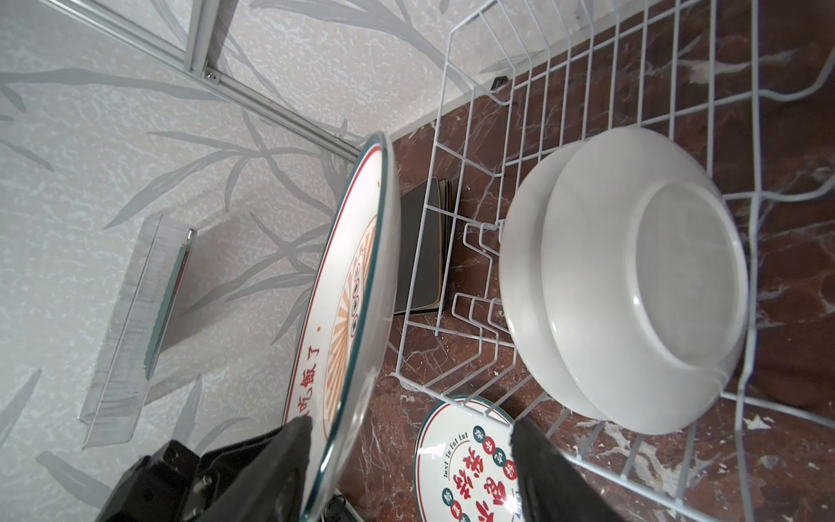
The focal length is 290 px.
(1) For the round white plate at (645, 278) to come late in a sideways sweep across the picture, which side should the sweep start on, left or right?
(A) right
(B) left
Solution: B
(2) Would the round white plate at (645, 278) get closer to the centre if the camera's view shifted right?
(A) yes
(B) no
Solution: A
